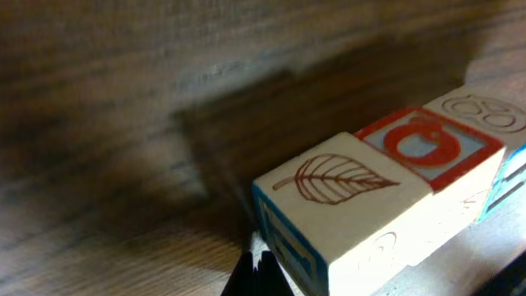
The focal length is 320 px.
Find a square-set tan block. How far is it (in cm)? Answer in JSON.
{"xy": [344, 201], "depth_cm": 7.2}
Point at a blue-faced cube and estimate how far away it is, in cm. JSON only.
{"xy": [523, 124], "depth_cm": 9.4}
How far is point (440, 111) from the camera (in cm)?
10.4
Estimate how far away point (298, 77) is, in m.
0.075
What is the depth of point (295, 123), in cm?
8.2
